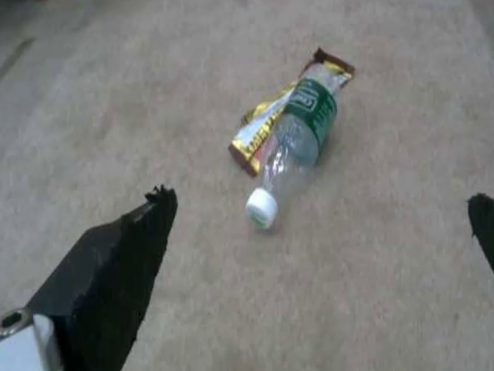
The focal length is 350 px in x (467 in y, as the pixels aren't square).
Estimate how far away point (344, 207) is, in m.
0.40
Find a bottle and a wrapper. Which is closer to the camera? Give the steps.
Bottle: at (295, 144), depth ≈ 39.9 cm
Wrapper: at (257, 136), depth ≈ 46.1 cm
Depths: 39.9 < 46.1
Closer to the camera: bottle
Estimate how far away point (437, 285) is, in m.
0.33
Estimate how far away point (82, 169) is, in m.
0.53
